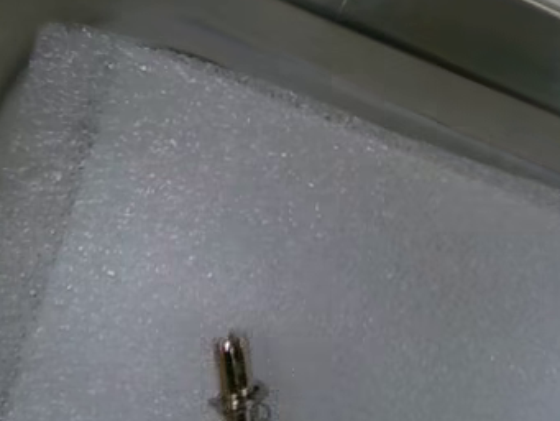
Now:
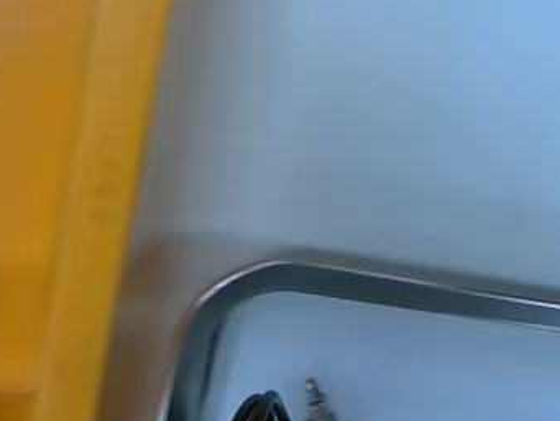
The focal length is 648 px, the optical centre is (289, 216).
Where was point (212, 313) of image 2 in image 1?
out of view
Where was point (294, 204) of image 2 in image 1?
out of view
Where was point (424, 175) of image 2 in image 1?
out of view
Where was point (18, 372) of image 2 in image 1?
out of view
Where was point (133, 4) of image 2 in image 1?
out of view
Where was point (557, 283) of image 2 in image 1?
out of view
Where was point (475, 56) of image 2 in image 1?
out of view
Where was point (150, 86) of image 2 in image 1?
out of view
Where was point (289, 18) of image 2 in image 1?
out of view
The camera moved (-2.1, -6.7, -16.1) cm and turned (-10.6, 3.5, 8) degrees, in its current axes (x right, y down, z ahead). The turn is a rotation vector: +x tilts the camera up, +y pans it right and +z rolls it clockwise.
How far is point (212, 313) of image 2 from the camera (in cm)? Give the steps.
Match in image 1: out of view, so can't triangulate
Depth: about 23.5 cm
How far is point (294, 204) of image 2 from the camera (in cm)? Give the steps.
Match in image 1: out of view, so can't triangulate
Depth: about 24.7 cm
